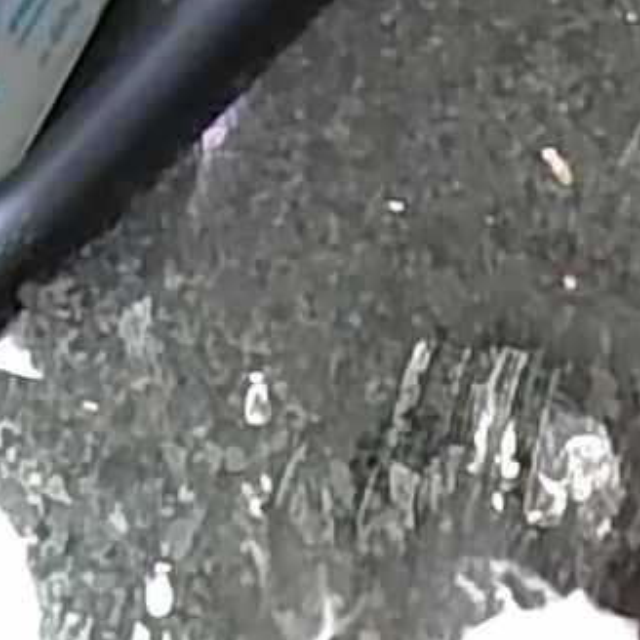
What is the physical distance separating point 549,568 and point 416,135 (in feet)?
0.14

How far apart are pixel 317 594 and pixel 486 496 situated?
1.7 centimetres

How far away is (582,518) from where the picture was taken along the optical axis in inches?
5.14

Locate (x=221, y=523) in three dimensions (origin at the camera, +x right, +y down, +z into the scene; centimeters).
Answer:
(-0.9, 1.8, 13.3)

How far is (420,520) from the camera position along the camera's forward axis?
0.432ft

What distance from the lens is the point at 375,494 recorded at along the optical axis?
0.435ft

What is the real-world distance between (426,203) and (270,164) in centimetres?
1.6

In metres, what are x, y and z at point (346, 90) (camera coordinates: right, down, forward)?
(0.003, -0.023, 0.147)

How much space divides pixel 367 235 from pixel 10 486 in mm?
40

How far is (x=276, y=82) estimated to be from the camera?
147mm

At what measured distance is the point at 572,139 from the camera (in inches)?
5.63

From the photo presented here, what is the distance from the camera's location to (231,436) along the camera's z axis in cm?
13.6

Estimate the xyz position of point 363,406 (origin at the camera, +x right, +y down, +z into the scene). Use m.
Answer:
(0.004, 0.008, 0.135)

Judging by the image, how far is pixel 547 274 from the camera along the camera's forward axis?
0.454 ft

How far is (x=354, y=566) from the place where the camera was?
0.429ft

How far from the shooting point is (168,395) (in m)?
0.14

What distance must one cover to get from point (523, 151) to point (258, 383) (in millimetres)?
34

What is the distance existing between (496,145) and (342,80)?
0.02m
